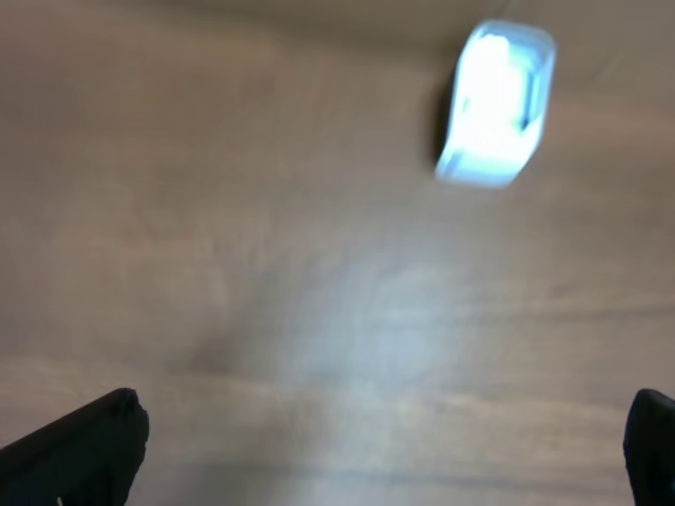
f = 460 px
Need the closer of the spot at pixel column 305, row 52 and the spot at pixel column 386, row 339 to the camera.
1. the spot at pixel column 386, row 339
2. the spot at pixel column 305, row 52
1
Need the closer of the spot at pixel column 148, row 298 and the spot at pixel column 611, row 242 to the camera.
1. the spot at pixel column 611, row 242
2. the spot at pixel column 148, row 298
2
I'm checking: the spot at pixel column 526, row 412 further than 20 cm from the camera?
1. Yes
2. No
1
